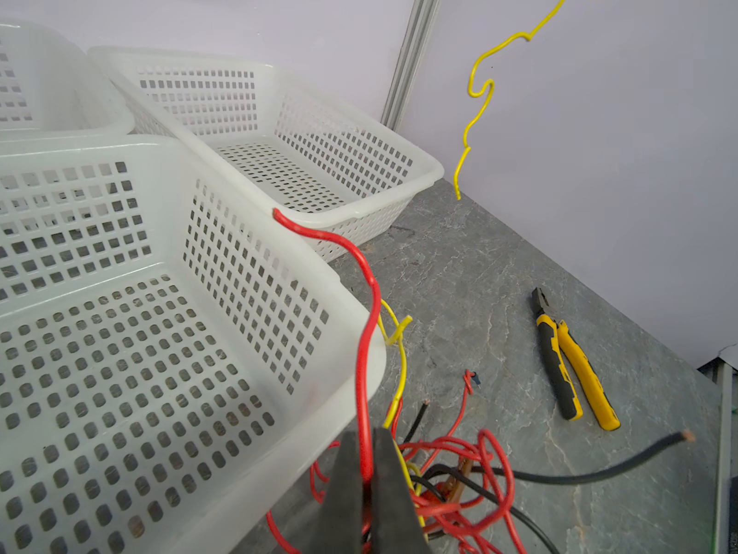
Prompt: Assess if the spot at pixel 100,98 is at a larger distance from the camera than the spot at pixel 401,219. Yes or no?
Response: no

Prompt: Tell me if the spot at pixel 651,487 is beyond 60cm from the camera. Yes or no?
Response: no

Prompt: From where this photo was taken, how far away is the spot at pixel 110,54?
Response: 33cm

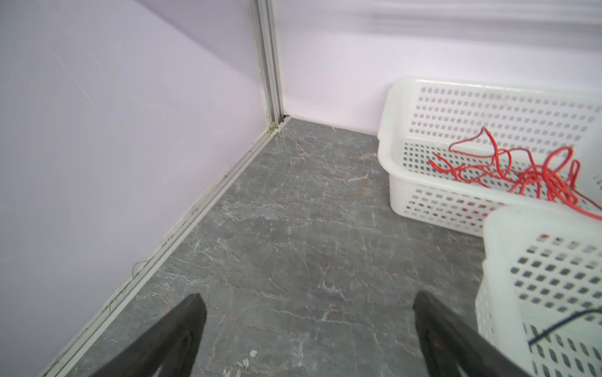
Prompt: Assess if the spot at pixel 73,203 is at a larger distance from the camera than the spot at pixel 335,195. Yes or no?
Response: no

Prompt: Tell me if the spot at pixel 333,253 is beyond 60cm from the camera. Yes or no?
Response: no

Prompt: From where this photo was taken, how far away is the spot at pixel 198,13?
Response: 31cm

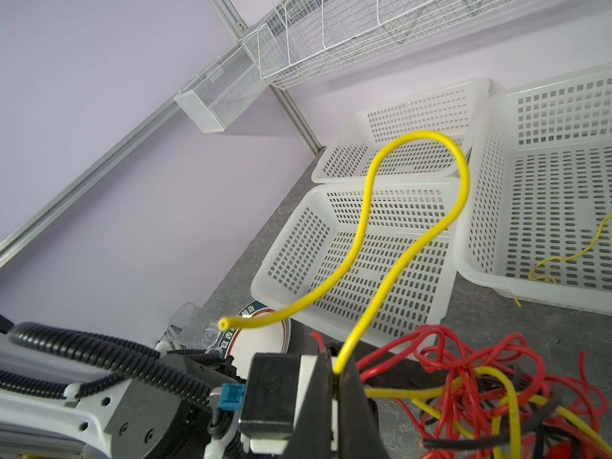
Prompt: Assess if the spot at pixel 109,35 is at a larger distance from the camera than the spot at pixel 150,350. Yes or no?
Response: yes

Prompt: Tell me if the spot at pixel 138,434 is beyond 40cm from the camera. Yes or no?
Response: no

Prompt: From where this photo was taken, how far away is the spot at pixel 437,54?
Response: 49cm

